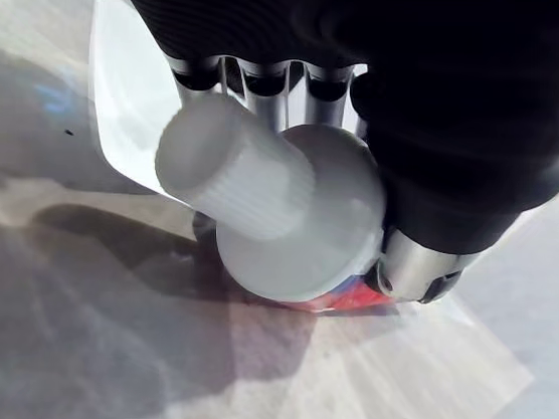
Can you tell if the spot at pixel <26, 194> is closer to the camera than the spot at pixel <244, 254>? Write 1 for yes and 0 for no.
0
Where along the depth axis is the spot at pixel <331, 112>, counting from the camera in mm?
137 mm.
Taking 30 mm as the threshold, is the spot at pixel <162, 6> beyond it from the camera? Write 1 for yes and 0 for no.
1
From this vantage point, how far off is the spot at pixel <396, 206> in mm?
79 mm.
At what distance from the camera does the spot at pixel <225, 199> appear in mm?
68 mm.
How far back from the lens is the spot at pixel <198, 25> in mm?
78 mm.
